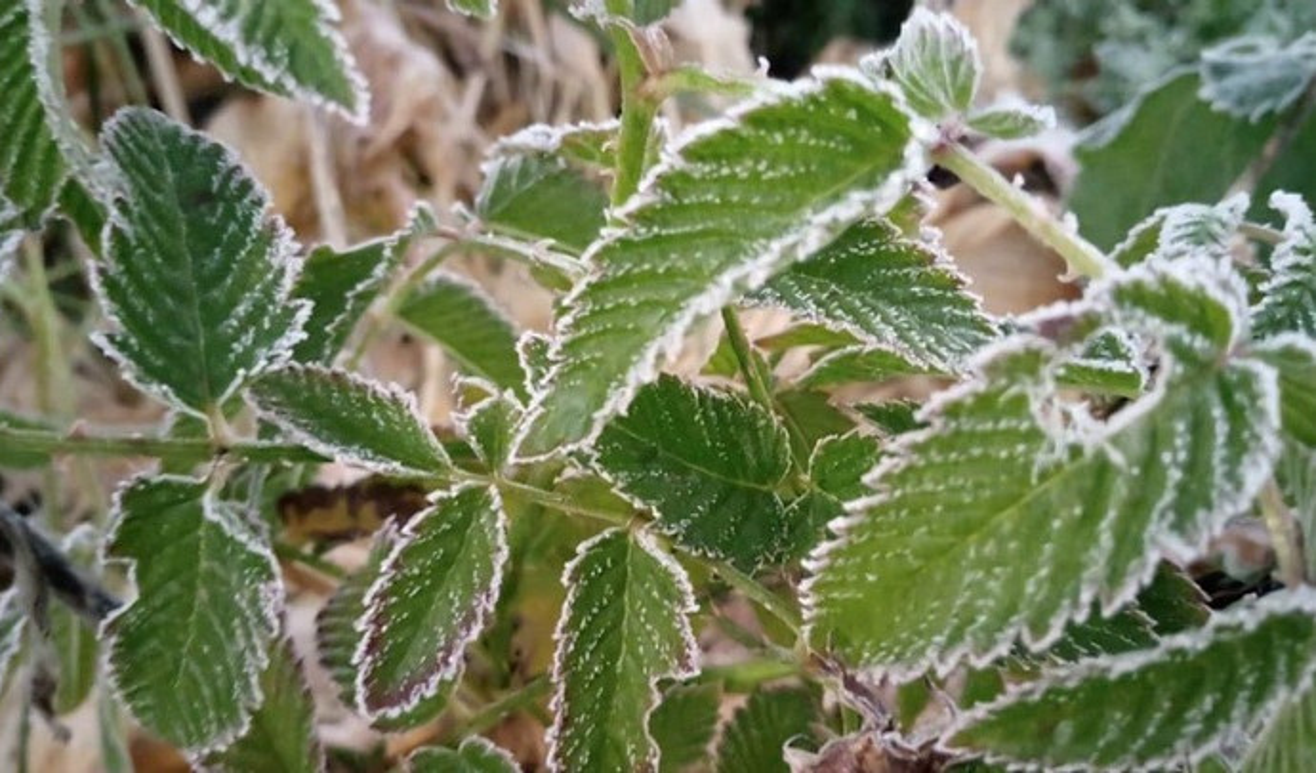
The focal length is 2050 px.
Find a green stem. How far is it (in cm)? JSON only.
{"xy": [1025, 210], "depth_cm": 20.8}
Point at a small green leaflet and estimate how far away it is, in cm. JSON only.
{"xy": [1049, 485], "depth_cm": 19.4}
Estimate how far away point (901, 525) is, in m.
0.20
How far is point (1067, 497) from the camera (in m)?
0.19
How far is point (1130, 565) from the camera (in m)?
0.19
